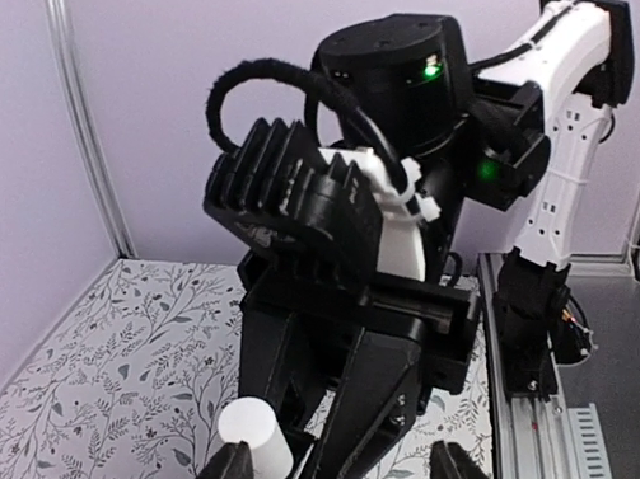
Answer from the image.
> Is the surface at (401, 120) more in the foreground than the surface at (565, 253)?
Yes
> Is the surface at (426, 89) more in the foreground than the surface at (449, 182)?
Yes
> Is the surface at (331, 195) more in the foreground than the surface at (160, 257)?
Yes
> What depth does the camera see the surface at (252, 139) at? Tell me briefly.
Close to 99 mm.
